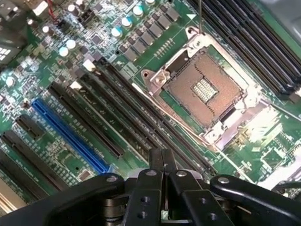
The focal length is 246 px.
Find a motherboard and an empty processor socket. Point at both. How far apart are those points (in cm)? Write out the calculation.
Motherboard: at (129, 40), depth: about 22.1 cm
Empty processor socket: at (204, 86), depth: about 22.3 cm
Gap across the image: about 8.0 cm
Depth gap = 22.3 - 22.1 = 0.2 cm
Distance = sqrt(gap across the image^2 + depth gap^2) = sqrt(8.0^2 + 0.2^2) = 8.0 cm
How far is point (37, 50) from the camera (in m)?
0.22
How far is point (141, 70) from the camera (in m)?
0.22
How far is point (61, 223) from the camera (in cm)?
8.8
